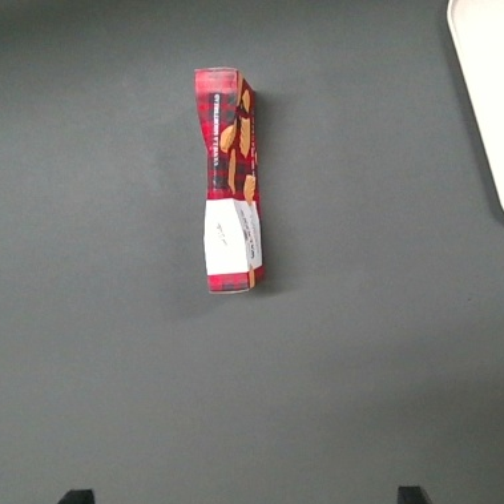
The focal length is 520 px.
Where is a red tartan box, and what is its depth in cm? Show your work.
Position in the image: (225, 93)
Opposite edges: (223, 69), (236, 292)
Span in pixels = sqrt((236 - 223)^2 + (292 - 69)^2) = 223 px
Physical span: about 20.7 cm
Depth = focal length * physical span / span in pixels = 520 * 20.7 / 223 = 48.3 cm
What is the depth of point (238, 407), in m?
0.65
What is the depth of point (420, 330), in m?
0.62
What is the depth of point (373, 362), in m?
0.63
